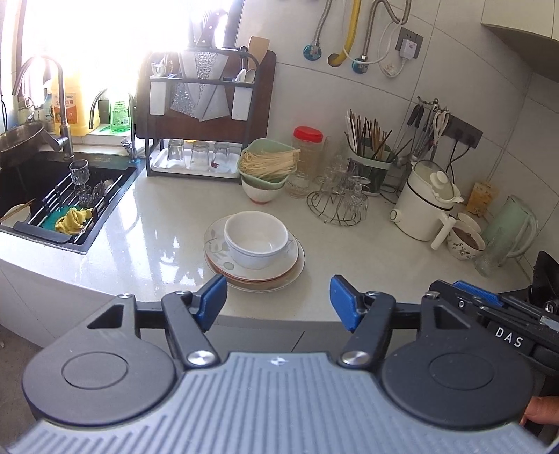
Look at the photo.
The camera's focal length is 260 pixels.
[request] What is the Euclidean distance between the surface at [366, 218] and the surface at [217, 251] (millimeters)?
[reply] They're about 462 mm apart.
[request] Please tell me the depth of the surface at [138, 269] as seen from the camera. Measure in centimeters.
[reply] 44.9 cm or so.
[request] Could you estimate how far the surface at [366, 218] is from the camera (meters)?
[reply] Maybe 0.755 m.
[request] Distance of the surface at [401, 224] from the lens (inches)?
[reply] Somewhere near 29.1 in.
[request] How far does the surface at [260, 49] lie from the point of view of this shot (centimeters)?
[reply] Depth: 57.4 cm.
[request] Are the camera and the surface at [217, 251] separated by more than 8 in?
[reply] yep
